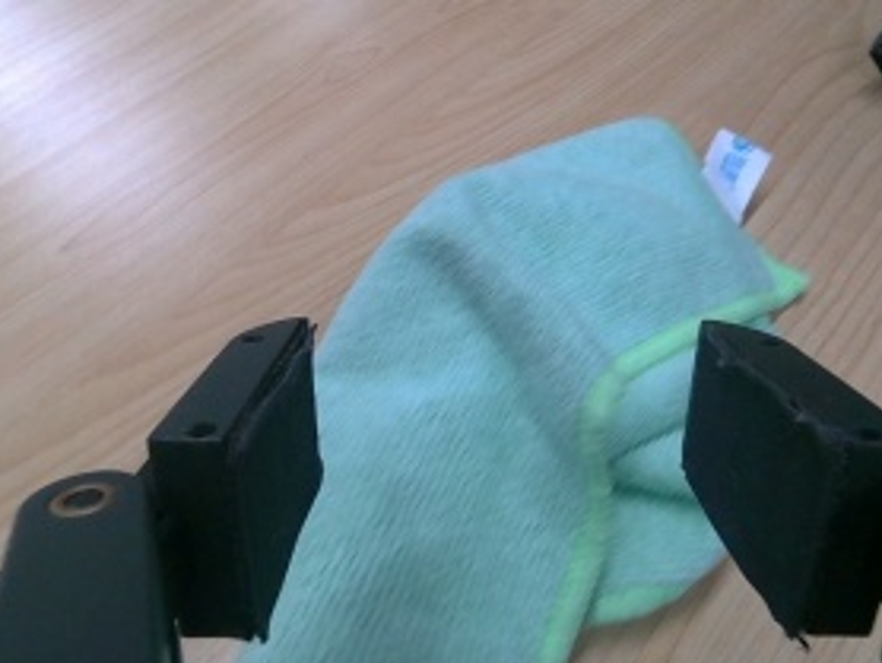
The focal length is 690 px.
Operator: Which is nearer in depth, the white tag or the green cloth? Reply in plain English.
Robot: The green cloth is closer to the camera.
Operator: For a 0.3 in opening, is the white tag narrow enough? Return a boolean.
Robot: False
